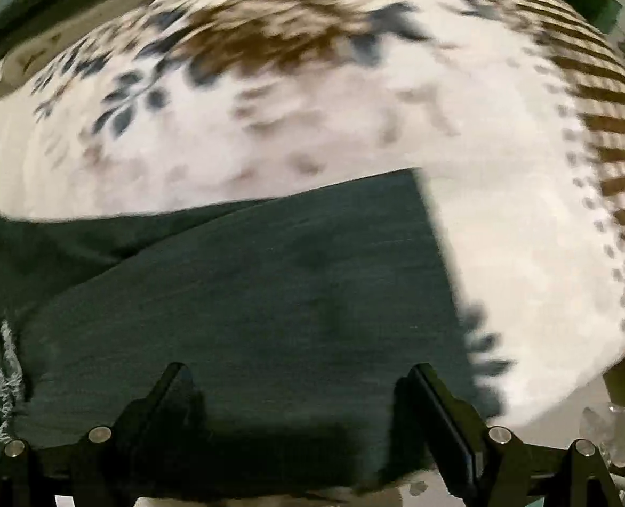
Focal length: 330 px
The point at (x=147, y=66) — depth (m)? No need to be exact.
I'd say 0.23 metres.

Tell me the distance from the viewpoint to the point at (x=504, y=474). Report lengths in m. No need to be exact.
Approximately 0.05 metres.

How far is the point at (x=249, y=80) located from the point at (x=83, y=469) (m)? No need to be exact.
About 0.24 metres, straight-line.

